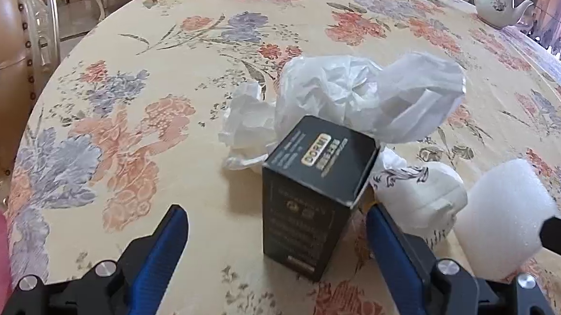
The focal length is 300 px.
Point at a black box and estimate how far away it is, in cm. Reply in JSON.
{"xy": [317, 172], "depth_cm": 11.0}
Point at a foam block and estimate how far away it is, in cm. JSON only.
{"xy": [504, 215], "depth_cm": 14.3}
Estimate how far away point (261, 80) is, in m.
0.308
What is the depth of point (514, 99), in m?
0.359
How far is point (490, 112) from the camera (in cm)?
31.9
